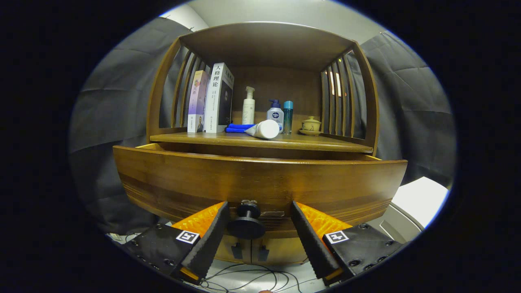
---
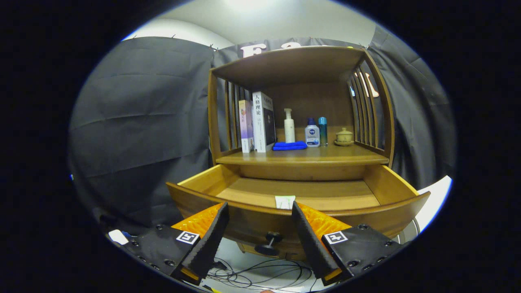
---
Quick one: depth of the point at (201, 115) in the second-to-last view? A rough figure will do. around 383 millimeters
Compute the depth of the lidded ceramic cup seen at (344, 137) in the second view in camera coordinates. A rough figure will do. around 476 millimeters
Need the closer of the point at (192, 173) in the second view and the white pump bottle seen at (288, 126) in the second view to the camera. the white pump bottle seen at (288, 126) in the second view
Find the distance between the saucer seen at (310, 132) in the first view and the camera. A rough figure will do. around 465 millimeters
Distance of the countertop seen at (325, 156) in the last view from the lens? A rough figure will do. around 353 millimeters
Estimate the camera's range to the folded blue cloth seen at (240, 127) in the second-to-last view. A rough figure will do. around 409 millimeters
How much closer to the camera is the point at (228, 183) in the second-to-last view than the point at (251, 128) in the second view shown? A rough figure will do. 400 millimeters
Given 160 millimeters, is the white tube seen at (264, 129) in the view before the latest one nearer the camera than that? no
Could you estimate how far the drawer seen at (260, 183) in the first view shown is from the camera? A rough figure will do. around 135 millimeters
